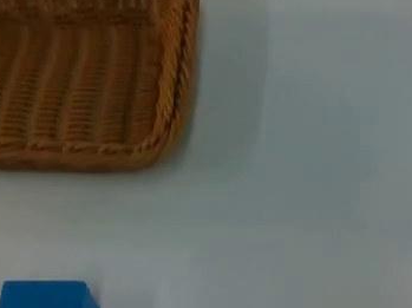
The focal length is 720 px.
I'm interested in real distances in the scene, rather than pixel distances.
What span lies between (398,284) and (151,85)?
231 mm

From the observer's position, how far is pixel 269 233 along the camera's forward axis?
47.8 centimetres

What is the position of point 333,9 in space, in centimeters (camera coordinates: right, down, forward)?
(10.2, -11.5, 59.2)

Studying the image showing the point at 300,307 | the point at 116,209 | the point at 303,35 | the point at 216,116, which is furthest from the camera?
the point at 303,35

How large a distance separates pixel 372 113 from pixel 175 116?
15.4 centimetres

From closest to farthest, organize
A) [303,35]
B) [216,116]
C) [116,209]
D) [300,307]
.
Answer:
[300,307] → [116,209] → [216,116] → [303,35]

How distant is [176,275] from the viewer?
465 millimetres

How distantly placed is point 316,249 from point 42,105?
22.9cm

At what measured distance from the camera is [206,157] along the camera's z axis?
518mm

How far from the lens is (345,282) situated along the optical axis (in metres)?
0.45

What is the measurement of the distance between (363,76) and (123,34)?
7.40 inches

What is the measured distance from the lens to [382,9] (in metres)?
0.59

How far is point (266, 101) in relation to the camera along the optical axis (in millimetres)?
543

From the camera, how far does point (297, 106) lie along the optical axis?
538mm

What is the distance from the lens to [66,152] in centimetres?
45.4

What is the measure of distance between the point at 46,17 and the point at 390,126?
282 millimetres

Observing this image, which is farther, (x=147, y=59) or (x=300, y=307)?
(x=147, y=59)

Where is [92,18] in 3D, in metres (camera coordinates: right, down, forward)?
(-0.089, -0.107, 0.583)

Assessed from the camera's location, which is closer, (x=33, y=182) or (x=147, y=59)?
(x=33, y=182)

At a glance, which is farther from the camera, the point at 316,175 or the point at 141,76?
the point at 141,76

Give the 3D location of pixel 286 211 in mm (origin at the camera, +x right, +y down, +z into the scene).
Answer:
(55, 39, 486)

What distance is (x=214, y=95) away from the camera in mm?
551

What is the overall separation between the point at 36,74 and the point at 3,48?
0.133 ft
